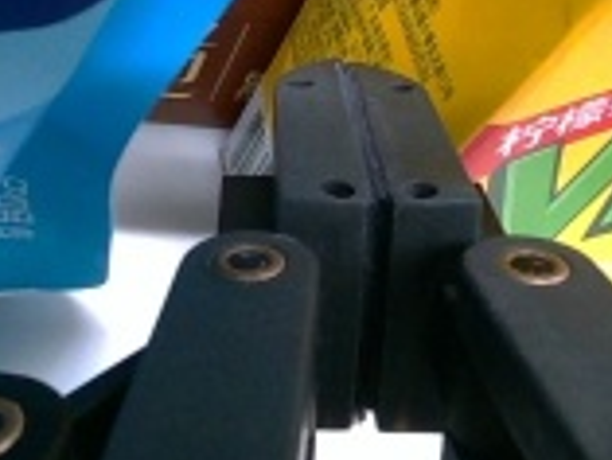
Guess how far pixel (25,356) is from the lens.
Looks like 0.127 m.
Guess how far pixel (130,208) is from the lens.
Estimated at 0.146 m.
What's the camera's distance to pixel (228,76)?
About 0.143 m.
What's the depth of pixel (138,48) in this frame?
It's roughly 0.078 m from the lens.
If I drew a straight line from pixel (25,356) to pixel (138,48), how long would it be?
Around 0.066 m, point to point.
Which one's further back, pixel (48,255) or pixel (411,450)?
It's pixel (411,450).
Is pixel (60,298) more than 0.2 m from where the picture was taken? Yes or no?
no
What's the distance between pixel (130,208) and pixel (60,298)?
It comes to 0.021 m.
